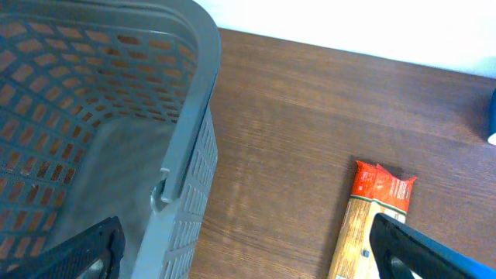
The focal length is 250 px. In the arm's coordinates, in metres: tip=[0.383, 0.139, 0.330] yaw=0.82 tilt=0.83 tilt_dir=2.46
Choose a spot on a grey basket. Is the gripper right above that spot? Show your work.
Grey basket: at (109, 62)
Going straight down, the gripper lands at: (263, 236)
Error right in the picture ≈ -0.189 m
Error up in the picture ≈ 0.203 m
Picture right, in the arm's axes = (cos(yaw), sin(yaw)) = (cos(0.82), sin(0.82)) = (0.682, 0.731)
Picture up, in the arm's axes = (-sin(yaw), cos(yaw)) = (-0.731, 0.682)
Move = error right × picture right + error up × picture up = -0.189 × (0.682, 0.731) + 0.203 × (-0.731, 0.682) = (-0.277, 0.000) m
Target = tip + move = (0.383, 0.139) + (-0.277, 0.000) = (0.106, 0.139) m
Distance to move = √((-0.277)² + 0.000²) = 0.277 m
Lined up (within 0.02 m)? 0.277 ≥ 0.02, so no
